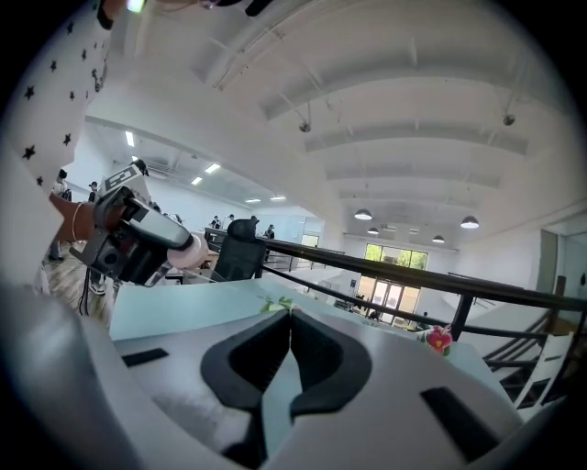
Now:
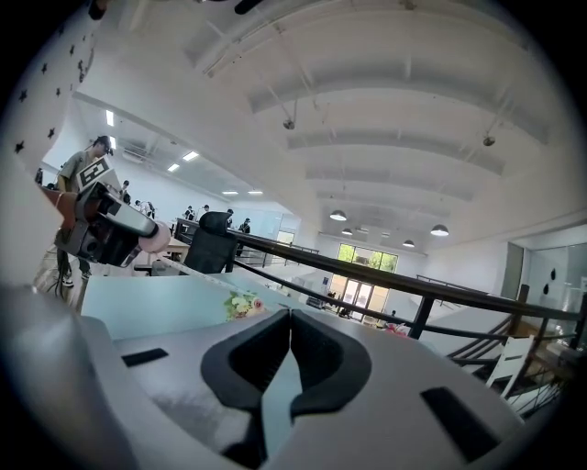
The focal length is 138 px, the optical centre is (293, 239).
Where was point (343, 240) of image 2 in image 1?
[369, 240]
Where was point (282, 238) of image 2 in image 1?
[306, 241]
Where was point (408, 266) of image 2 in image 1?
[439, 263]
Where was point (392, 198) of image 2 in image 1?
[417, 192]
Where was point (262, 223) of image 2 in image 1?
[286, 228]
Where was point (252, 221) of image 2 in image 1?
[276, 227]
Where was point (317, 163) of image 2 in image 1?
[337, 163]
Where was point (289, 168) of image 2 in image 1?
[309, 171]
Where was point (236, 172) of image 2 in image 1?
[257, 179]
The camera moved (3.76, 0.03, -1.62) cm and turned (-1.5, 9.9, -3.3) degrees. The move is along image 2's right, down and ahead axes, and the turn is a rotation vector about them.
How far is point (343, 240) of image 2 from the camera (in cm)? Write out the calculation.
Same point in image 1: (369, 240)
Lens distortion: too large to triangulate
Depth: about 633.7 cm
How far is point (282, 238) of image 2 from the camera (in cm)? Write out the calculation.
Same point in image 1: (306, 241)
Lens distortion: small
Corrected for the turn = (306, 241) rotated by (1.5, -9.9, 3.3) degrees = (282, 237)
Shift in y = 237 - 238 = -1 px, too small to triangulate
Depth: about 564.5 cm
